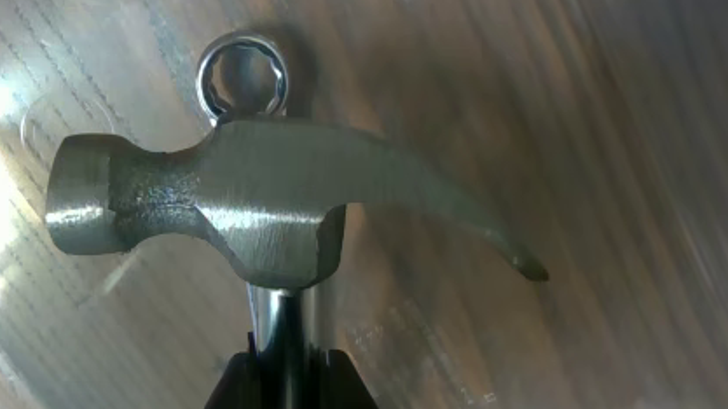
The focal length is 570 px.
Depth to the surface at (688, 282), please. Approx. 15.2 centimetres
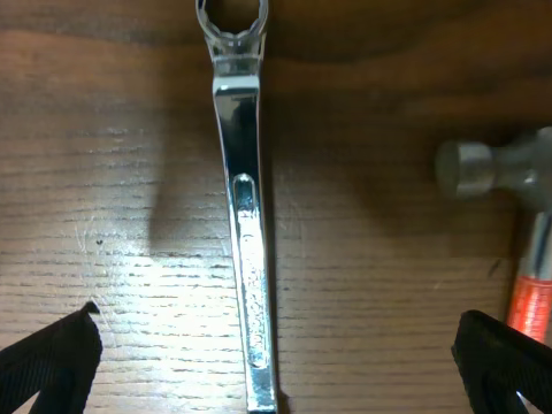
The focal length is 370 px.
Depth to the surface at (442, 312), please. Approx. 12.6 centimetres
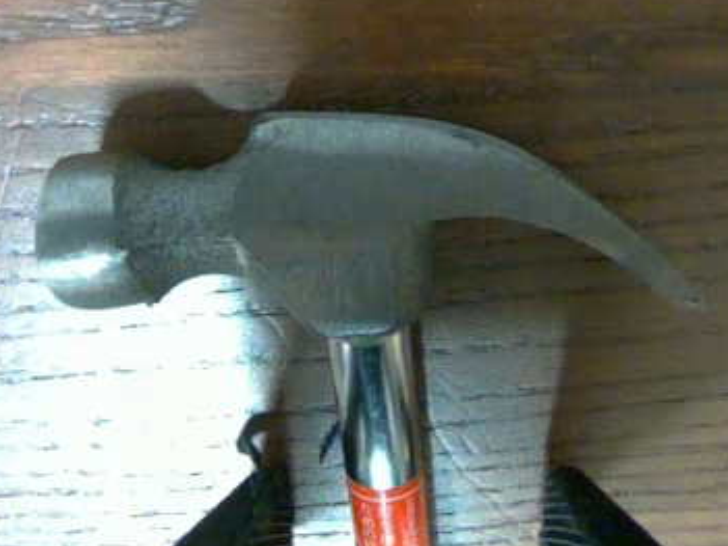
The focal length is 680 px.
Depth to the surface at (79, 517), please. Approx. 10.2 centimetres
